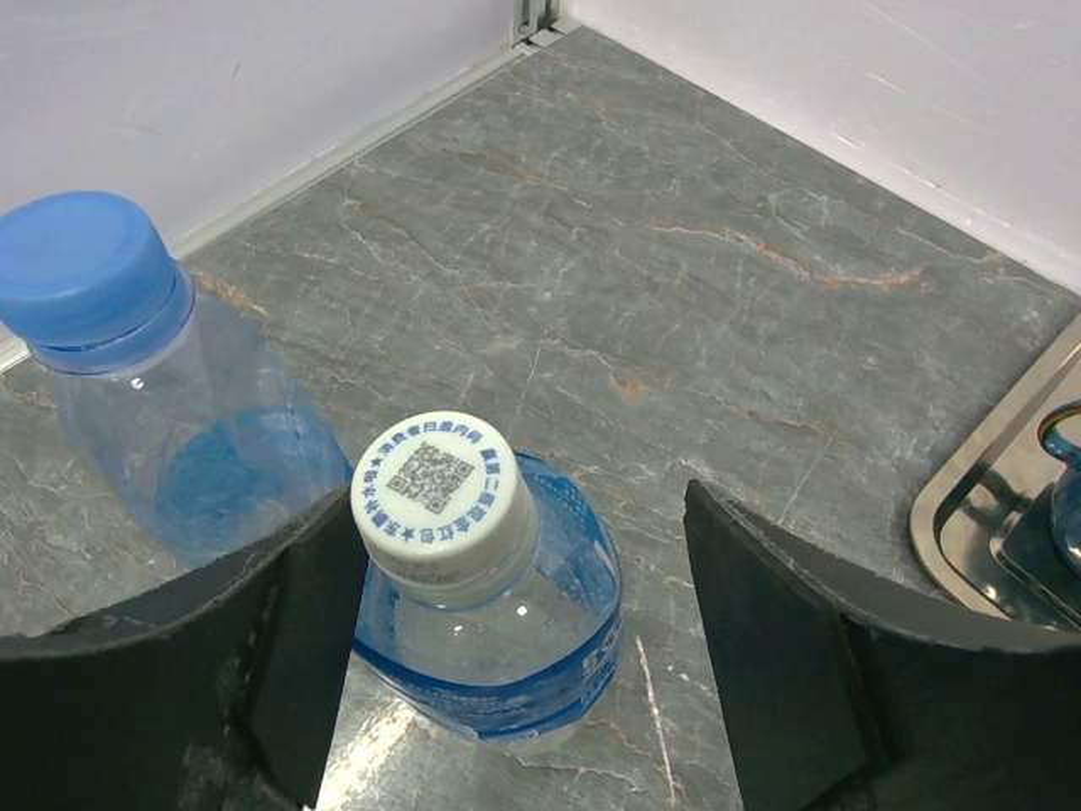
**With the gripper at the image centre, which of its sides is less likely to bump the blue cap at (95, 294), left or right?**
right

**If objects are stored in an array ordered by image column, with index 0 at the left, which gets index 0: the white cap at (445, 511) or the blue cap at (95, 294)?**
the blue cap

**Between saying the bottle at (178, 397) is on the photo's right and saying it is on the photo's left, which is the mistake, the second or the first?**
the first

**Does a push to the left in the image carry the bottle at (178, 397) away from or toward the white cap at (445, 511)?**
away from

